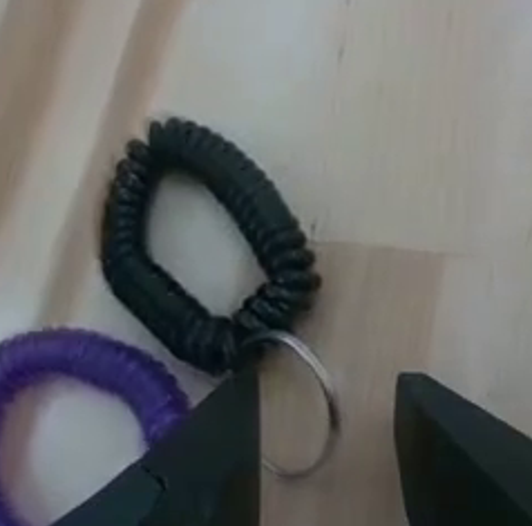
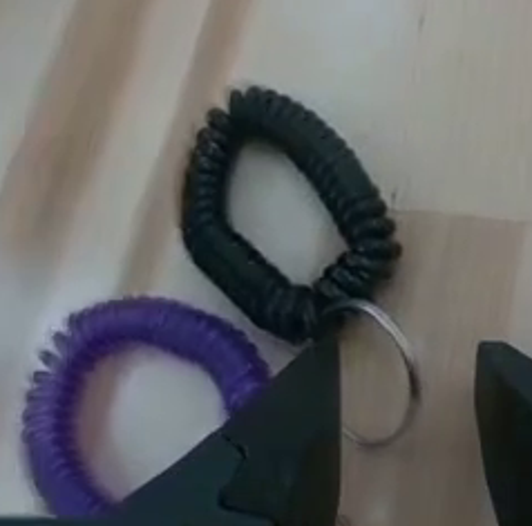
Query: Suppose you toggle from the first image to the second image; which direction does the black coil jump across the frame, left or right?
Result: right
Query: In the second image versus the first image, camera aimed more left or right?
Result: left
